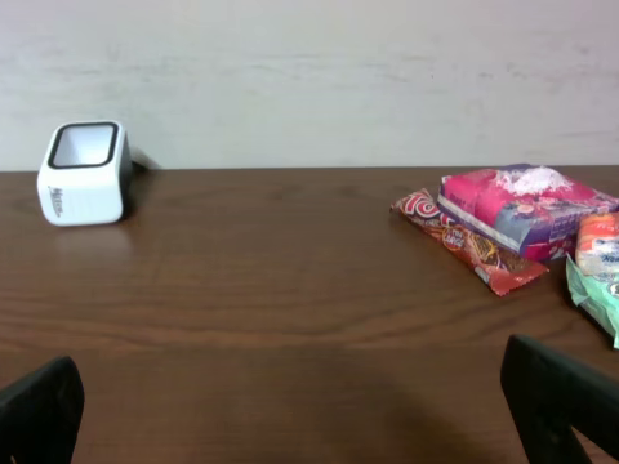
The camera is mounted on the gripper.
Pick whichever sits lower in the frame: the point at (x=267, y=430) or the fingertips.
the point at (x=267, y=430)
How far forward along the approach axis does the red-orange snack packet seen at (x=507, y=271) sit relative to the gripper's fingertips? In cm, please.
25.3
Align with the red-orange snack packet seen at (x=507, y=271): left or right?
right
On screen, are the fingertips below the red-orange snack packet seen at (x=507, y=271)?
yes
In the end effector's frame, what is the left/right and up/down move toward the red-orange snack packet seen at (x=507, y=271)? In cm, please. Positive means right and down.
(20.3, 11.7)
